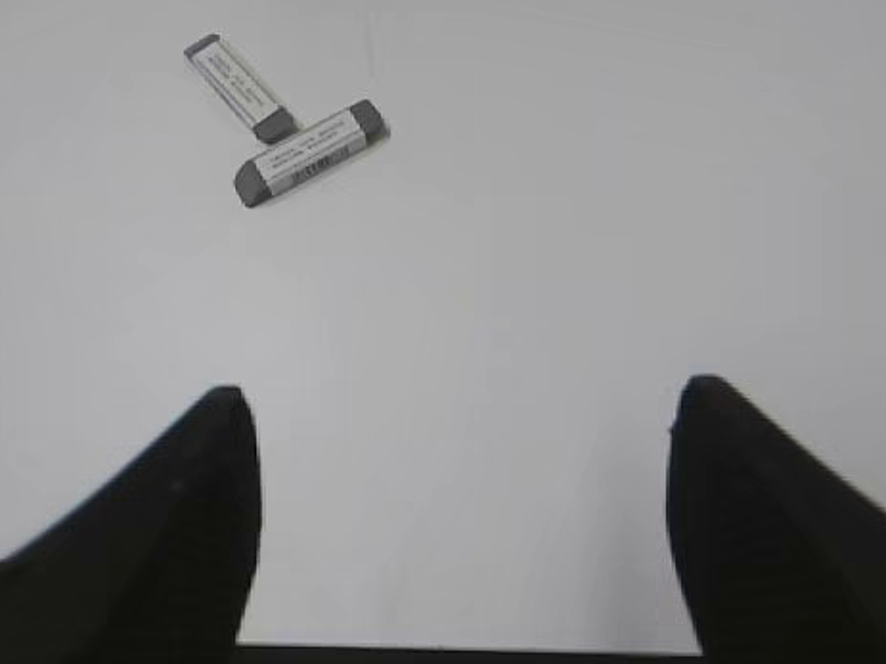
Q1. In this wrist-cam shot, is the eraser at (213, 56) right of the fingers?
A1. No.

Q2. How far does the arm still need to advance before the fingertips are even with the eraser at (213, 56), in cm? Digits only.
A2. 29.6

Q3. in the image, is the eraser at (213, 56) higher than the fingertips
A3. Yes.

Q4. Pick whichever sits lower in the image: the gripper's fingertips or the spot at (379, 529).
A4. The spot at (379, 529).

